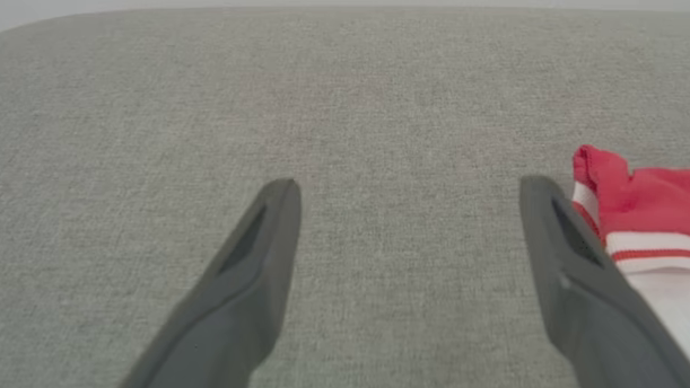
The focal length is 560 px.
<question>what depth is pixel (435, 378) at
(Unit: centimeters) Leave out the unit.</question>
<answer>18.2</answer>
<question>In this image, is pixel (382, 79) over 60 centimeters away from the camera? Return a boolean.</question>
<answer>false</answer>
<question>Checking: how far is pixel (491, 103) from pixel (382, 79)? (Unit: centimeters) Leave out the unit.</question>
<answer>6.5</answer>
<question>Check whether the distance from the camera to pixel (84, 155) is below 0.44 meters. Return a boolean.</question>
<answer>true</answer>
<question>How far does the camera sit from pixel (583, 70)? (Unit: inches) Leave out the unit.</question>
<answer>11.4</answer>
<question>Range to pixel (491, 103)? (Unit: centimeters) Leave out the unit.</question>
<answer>27.5</answer>
